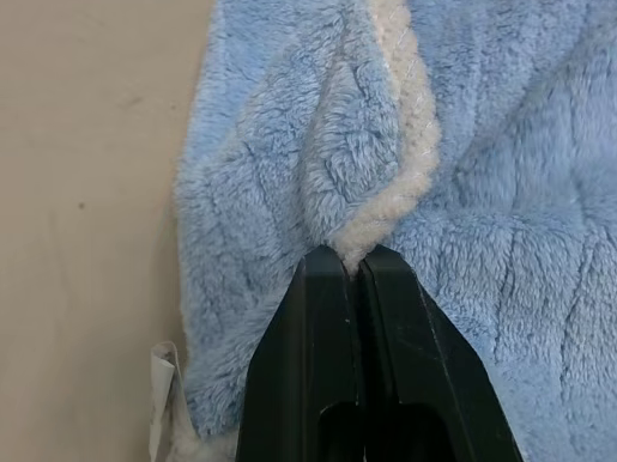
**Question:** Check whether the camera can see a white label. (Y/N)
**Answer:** Y

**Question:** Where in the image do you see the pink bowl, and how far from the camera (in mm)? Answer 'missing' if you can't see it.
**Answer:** missing

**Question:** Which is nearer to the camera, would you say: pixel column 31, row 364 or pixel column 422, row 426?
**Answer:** pixel column 422, row 426

